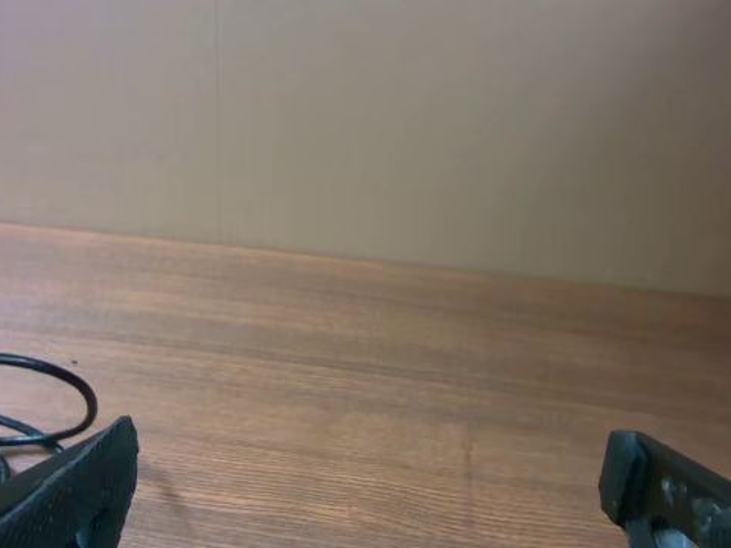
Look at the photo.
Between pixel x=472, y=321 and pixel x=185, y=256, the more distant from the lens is pixel x=185, y=256.
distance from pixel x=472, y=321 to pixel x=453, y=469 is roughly 209 mm
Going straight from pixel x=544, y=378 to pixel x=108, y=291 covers 439 mm.
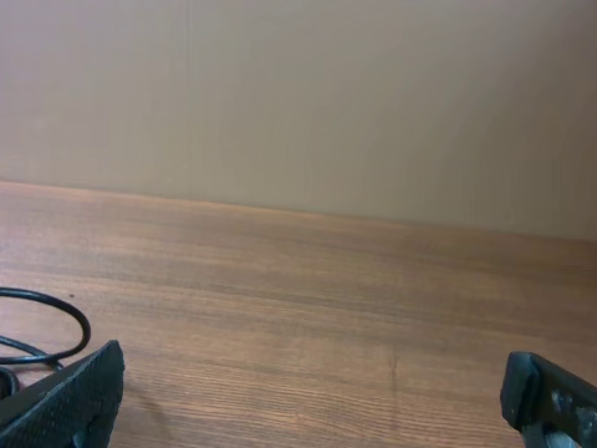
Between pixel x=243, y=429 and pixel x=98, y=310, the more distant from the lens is pixel x=98, y=310.
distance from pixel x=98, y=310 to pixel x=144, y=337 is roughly 65 mm
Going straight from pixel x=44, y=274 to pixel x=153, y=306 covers 139 mm.
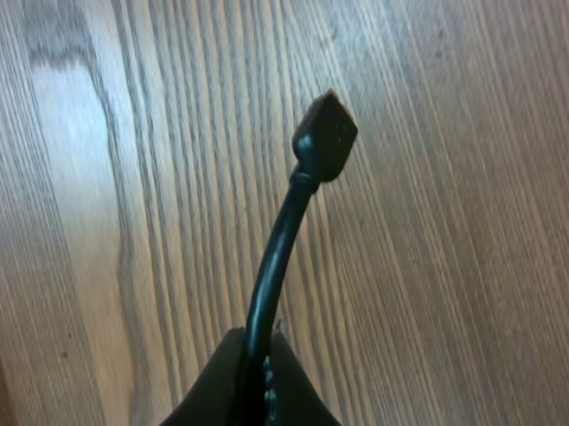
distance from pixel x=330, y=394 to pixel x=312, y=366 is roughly 17 mm
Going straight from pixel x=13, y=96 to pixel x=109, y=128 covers 67 mm.
